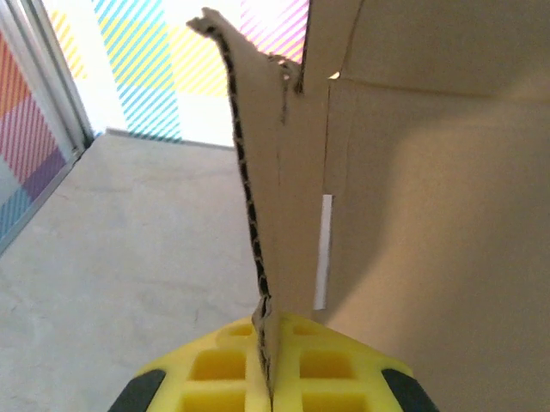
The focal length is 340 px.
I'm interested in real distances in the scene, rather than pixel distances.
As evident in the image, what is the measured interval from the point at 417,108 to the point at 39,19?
0.464m

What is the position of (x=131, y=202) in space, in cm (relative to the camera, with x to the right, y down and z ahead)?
(-17.5, -0.5, 42.3)

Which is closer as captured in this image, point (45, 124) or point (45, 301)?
point (45, 301)

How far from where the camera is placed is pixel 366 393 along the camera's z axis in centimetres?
5.7

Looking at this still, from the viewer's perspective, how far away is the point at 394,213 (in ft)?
0.537

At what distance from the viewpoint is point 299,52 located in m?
0.397

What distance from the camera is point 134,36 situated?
411mm

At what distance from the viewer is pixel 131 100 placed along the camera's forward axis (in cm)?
47.9

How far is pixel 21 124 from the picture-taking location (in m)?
0.433

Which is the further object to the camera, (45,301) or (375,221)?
(45,301)

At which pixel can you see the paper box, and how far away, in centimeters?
(412, 189), 15.9 centimeters

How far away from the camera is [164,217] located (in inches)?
16.15

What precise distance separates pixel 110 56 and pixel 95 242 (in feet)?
0.795

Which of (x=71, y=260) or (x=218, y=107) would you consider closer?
(x=71, y=260)

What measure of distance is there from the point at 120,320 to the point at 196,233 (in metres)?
0.122

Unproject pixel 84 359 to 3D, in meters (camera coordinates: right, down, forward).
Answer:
(-0.165, 0.135, 0.297)

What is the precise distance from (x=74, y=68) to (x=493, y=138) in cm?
50.2

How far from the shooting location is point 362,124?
0.483 ft
